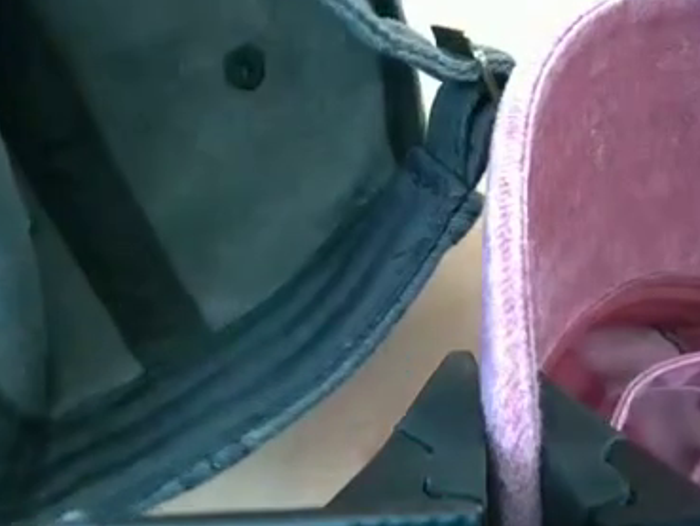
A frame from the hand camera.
nearer of the spot at <613, 361> and the spot at <543, 483>	spot at <543, 483>
greater camera distance (the spot at <611, 35>, the spot at <99, 388>)	spot at <99, 388>
viewer distance to the spot at <575, 194> (mm)	126
the spot at <562, 4> camera distance (mm)	166
the spot at <293, 251> depth estimate (mm)	140
est. distance the spot at <613, 361> to the spot at <575, 194> (mm)	49
